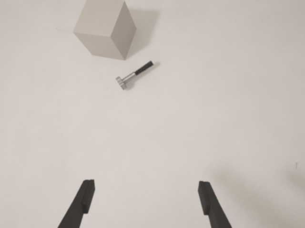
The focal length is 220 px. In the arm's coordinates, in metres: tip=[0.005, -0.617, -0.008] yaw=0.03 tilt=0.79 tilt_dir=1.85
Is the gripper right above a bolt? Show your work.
Bolt: at (133, 75)
Spot straight below the gripper: (169, 185)
Error right in the image ≈ -0.035 m
Error up in the image ≈ 0.104 m
Image right, in the arm's axes = (cos(yaw), sin(yaw)) = (cos(0.03), sin(0.03)) = (1.000, 0.030)
Image up, in the arm's axes = (-sin(yaw), cos(yaw)) = (-0.030, 1.000)
Move = error right · image right + error up · image up = -0.035 · (1.000, 0.030) + 0.104 · (-0.030, 1.000) = (-0.038, 0.103) m
Target = tip + move = (0.005, -0.617) + (-0.038, 0.103) = (-0.033, -0.514) m
Distance to move = √((-0.038)² + 0.103²) = 0.110 m
Lined up (within 0.02 m)? 0.110 ≥ 0.02, so no
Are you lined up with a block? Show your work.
Block: at (106, 28)
Spot straight below the gripper: (169, 185)
Error right in the image ≈ -0.053 m
Error up in the image ≈ 0.139 m
Image right, in the arm's axes = (cos(yaw), sin(yaw)) = (cos(0.03), sin(0.03)) = (1.000, 0.030)
Image up, in the arm's axes = (-sin(yaw), cos(yaw)) = (-0.030, 1.000)
Move = error right · image right + error up · image up = -0.053 · (1.000, 0.030) + 0.139 · (-0.030, 1.000) = (-0.057, 0.137) m
Target = tip + move = (0.005, -0.617) + (-0.057, 0.137) = (-0.052, -0.480) m
Distance to move = √((-0.057)² + 0.137²) = 0.148 m
Lined up (within 0.02 m)? 0.148 ≥ 0.02, so no
